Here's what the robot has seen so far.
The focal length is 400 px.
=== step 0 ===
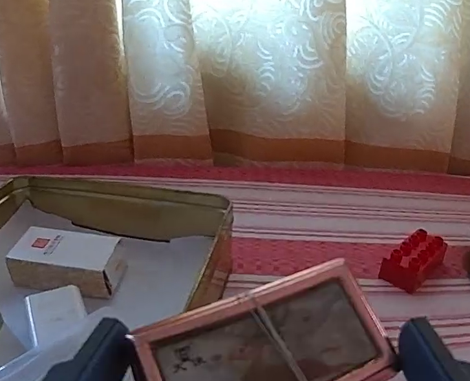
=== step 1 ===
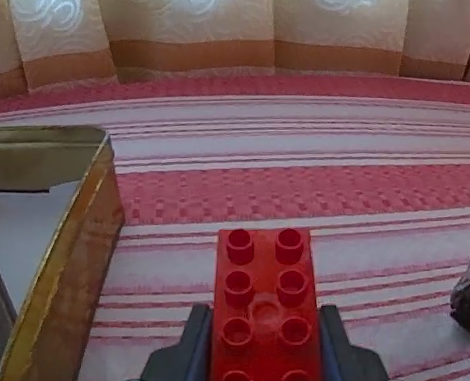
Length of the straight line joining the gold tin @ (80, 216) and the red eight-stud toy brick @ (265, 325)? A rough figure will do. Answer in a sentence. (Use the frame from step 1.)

As the crow flies, the gold tin @ (80, 216) to the red eight-stud toy brick @ (265, 325) is 91 millimetres.

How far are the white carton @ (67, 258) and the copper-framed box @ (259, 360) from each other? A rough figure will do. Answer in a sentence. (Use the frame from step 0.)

The estimated distance from the copper-framed box @ (259, 360) to the white carton @ (67, 258) is 179 millimetres.

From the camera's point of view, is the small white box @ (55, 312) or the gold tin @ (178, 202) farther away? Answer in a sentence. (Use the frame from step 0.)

Between the gold tin @ (178, 202) and the small white box @ (55, 312), the more distant from the lens is the gold tin.

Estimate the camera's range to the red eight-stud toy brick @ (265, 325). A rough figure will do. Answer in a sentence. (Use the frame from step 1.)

The distance from the camera to the red eight-stud toy brick @ (265, 325) comes out to 107 millimetres.

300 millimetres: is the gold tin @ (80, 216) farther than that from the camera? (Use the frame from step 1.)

No.

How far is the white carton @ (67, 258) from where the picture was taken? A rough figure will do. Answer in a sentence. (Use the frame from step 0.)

The white carton @ (67, 258) lies at roughly 236 millimetres from the camera.

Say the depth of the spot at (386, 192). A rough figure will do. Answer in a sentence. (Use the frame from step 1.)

The range from the camera to the spot at (386, 192) is 247 millimetres.

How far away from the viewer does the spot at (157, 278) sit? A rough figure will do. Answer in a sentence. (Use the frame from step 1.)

The camera sees the spot at (157, 278) at a depth of 187 millimetres.

